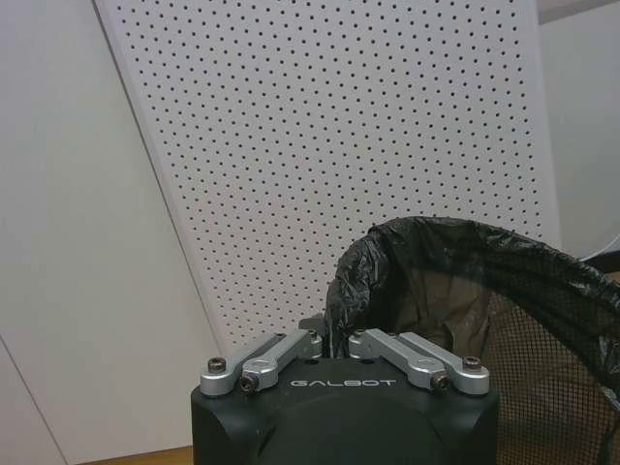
depth to the spot at pixel <232, 259>	56.7 cm
depth at the spot at pixel <408, 203>	52.8 cm
the spot at pixel <366, 36> camera range	47.6 cm
Euclidean distance the spot at pixel <36, 276> to the spot at pixel <408, 203>	63.3 cm
